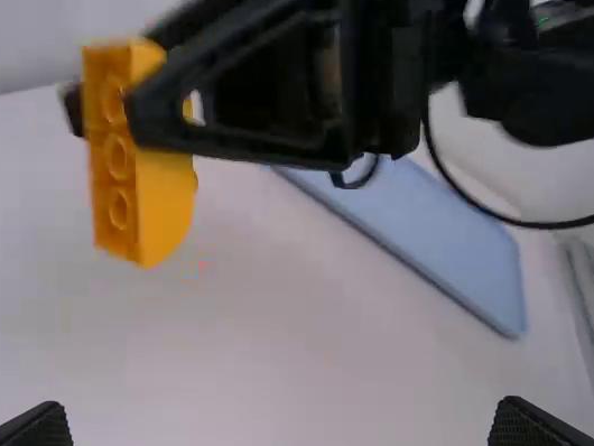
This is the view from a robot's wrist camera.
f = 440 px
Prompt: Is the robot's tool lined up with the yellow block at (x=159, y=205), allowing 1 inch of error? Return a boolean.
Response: False

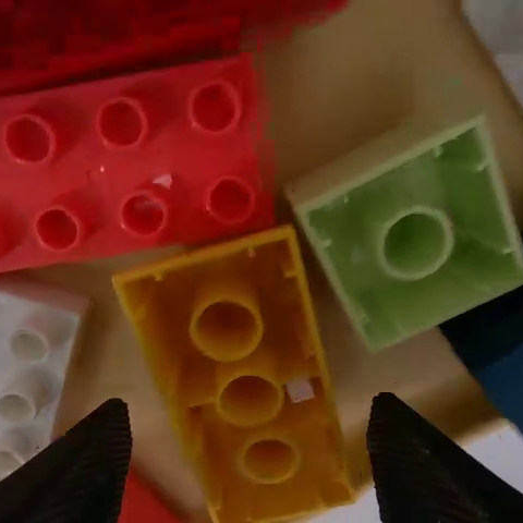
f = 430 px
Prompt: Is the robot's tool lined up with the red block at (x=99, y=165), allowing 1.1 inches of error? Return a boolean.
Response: False

